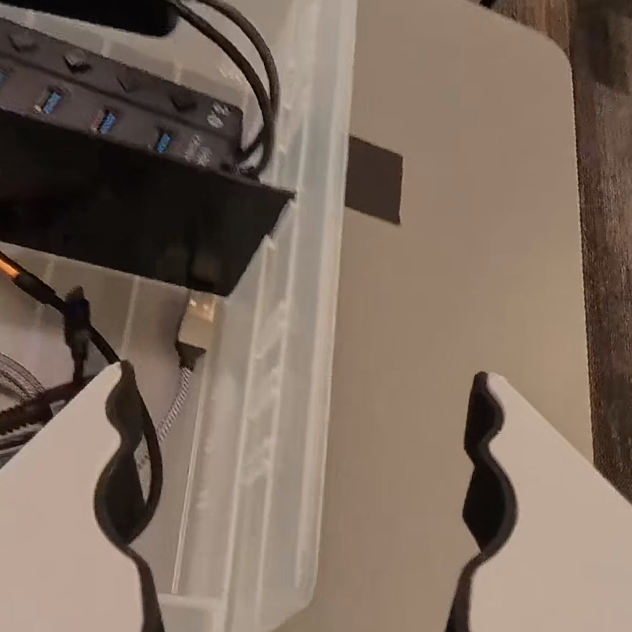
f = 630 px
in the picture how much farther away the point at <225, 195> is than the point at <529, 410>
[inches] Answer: 4.5
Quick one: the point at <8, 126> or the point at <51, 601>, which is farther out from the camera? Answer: point at <8, 126>
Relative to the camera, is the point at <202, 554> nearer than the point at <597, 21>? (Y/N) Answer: Y.
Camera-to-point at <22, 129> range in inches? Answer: 8.3
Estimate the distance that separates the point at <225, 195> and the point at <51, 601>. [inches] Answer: 6.9
